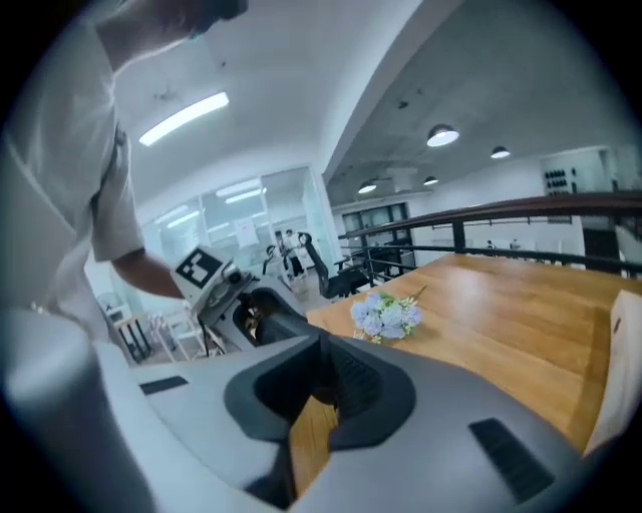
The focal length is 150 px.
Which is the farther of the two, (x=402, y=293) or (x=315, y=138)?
(x=315, y=138)

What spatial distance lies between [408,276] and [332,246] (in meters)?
2.030

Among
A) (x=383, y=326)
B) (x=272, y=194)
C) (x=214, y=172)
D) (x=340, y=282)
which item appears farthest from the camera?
(x=272, y=194)

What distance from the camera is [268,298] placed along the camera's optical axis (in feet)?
0.734

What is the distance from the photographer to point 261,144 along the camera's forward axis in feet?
6.983

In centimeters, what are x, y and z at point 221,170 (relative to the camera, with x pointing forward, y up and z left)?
(208.2, 153.5, 176.6)

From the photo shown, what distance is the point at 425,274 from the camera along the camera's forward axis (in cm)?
55.2

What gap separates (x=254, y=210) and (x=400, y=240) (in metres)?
5.503

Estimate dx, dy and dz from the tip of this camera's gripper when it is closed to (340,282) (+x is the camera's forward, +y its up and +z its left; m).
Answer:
(1.558, -0.195, -0.192)

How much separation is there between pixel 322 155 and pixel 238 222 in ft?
5.956

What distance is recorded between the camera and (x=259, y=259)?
2483 mm

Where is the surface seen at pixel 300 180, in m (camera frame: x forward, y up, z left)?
(2.773, 1.570, 0.465)

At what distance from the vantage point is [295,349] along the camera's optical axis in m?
0.080

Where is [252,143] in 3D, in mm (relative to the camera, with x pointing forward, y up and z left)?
(2089, 2013, 1238)

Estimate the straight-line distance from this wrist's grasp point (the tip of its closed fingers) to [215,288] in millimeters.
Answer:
164

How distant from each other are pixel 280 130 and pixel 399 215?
205.90 inches

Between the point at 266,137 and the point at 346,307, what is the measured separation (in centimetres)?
300.3

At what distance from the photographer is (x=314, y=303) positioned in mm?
2588

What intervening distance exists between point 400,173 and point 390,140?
1676mm

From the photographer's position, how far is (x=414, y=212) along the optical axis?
5438 mm

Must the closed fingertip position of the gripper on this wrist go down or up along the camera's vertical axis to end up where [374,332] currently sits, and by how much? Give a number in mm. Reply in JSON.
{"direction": "down", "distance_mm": 99}

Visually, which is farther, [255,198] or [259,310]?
[255,198]

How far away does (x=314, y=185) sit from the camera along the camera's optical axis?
2.450 metres

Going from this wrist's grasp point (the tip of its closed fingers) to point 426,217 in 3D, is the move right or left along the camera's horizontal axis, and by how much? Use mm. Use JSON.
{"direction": "right", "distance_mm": 699}

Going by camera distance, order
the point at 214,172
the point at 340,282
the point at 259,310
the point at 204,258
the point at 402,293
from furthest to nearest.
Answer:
the point at 214,172 → the point at 340,282 → the point at 402,293 → the point at 259,310 → the point at 204,258

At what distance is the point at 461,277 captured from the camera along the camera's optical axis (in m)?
0.421
